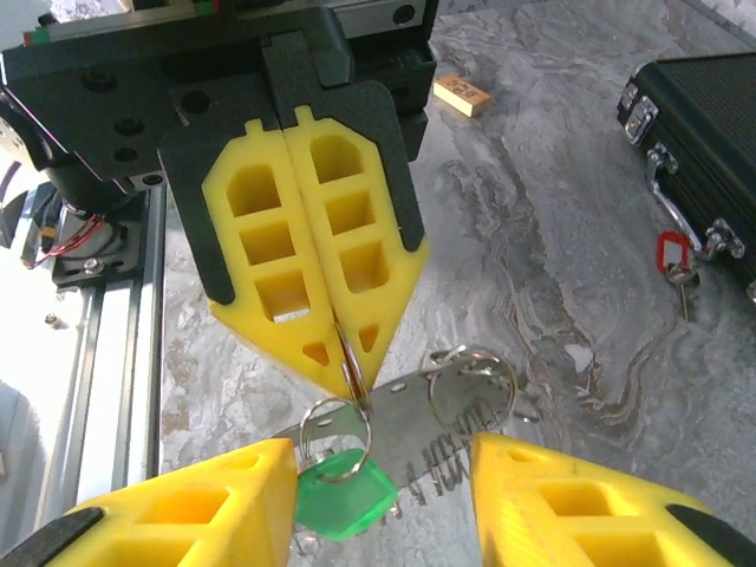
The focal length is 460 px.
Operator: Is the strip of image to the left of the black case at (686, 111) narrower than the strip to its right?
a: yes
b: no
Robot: b
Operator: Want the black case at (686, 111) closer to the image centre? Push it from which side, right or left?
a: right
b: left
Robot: a
